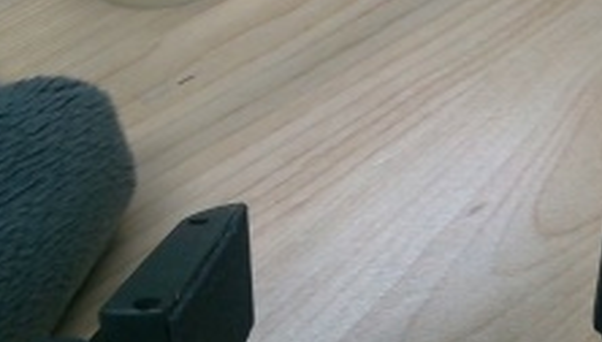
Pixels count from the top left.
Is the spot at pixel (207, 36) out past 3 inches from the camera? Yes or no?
Yes.
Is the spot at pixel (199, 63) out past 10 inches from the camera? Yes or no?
No.
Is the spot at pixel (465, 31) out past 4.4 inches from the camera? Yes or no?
Yes.
